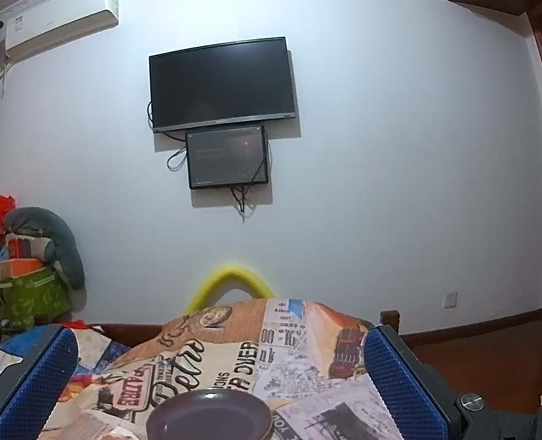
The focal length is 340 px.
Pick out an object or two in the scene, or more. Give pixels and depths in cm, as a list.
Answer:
- empty dark purple plate [209, 422]: 46.4 cm

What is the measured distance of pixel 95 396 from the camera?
1.633 ft

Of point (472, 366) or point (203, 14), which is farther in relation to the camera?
point (203, 14)

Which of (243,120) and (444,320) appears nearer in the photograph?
(243,120)

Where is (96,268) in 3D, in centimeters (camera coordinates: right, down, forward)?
(-100.6, 27.9, 177.2)

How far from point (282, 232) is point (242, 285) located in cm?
34.4

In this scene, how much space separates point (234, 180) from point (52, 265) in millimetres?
1141

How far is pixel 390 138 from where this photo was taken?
168.4 centimetres

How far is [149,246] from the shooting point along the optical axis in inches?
69.21

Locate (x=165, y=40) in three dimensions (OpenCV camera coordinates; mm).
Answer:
(-551, -1013, 1653)

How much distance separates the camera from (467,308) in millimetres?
1776

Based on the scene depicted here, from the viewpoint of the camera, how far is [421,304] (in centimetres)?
177.4

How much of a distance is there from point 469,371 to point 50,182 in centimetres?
259.5

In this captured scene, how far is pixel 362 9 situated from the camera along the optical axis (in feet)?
5.30

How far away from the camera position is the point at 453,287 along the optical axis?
1.76 m

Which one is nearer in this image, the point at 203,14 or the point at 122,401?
the point at 122,401

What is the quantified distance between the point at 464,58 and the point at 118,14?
2.08 metres

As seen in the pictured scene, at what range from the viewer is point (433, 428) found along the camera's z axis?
6.9 cm
